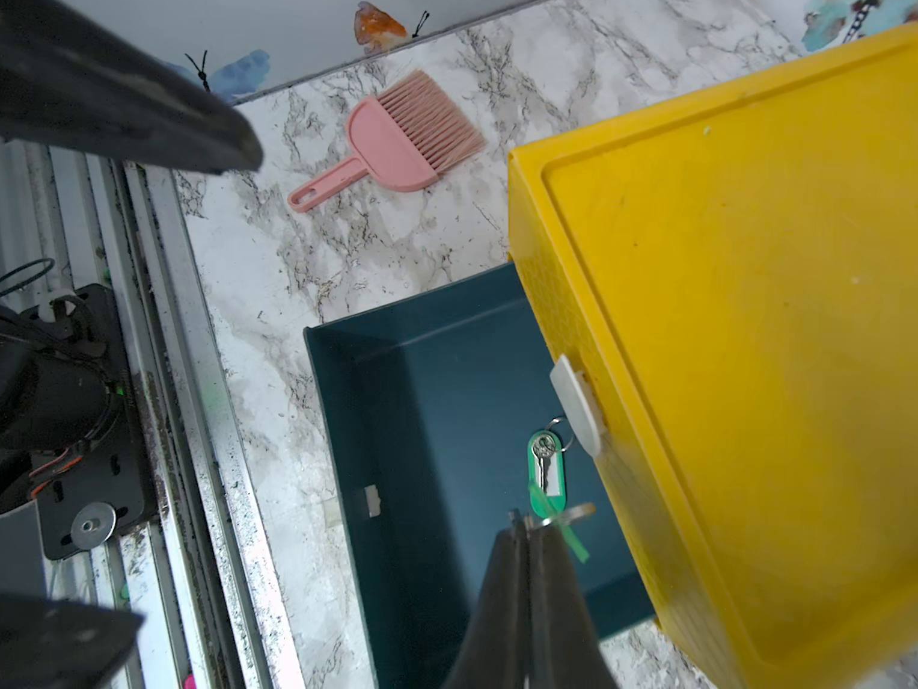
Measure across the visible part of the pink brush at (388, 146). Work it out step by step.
Actual span ≈ 19.3 cm
Edges: (297, 211), (453, 102)
Span in pixels = sqrt((453 - 297)^2 + (211 - 102)^2) = 190 px
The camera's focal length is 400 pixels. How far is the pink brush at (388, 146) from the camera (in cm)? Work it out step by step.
Depth = focal length * actual span / span in pixels = 400 * 19.3 / 190 = 40.6 cm
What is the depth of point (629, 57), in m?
0.476
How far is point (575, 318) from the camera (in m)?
0.145
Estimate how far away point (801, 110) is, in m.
0.166
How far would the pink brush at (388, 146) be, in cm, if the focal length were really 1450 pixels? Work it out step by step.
Depth = focal length * actual span / span in pixels = 1450 * 19.3 / 190 = 147.3 cm
